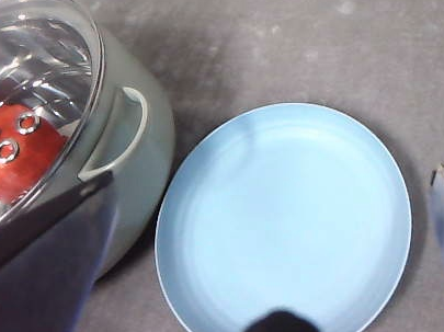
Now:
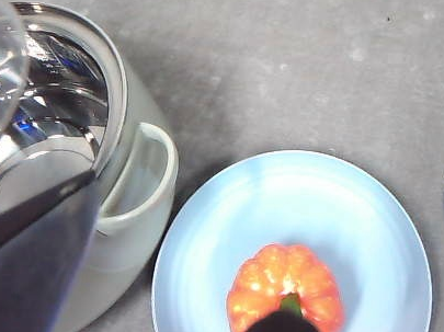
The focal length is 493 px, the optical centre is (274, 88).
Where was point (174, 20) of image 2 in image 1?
[175, 0]
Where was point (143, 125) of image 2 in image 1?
[124, 89]
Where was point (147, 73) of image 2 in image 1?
[152, 52]
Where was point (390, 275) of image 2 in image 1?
[378, 211]
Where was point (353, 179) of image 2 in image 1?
[338, 124]
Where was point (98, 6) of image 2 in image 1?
out of view
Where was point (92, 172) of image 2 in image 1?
on the gripper
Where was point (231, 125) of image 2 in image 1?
[228, 89]
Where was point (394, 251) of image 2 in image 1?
[380, 188]
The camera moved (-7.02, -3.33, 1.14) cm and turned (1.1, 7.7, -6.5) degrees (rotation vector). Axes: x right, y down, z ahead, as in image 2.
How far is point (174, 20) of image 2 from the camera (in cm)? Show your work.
Same point in image 1: (175, 0)
Lens distortion: small
With the camera's turn undone = (175, 0) rotated by (-1.1, -7.7, 6.5) degrees = (115, -8)
Parallax in x = 115 - 174 = -59 px
Pixels from centre = 115 - 274 = -159 px
Depth = (focal length * move right - pixels from centre * move ahead) / parallax = (493 * (-7.02) - (-159) * 1.14) / (-59) = (-3460.86 - (-181.26)) / (-59) = -3279.6 / (-59) = 55.6 cm
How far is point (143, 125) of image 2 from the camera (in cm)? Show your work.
Same point in image 1: (124, 89)
Lens distortion: small
With the camera's turn undone = (124, 89) rotated by (-1.1, -7.7, 6.5) degrees = (49, 77)
Parallax in x = 49 - 143 = -94 px
Pixels from centre = 49 - 274 = -225 px
Depth = (focal length * move right - pixels from centre * move ahead) / parallax = (493 * (-7.02) - (-225) * 1.14) / (-94) = (-3460.86 - (-256.5)) / (-94) = -3204.36 / (-94) = 34.1 cm
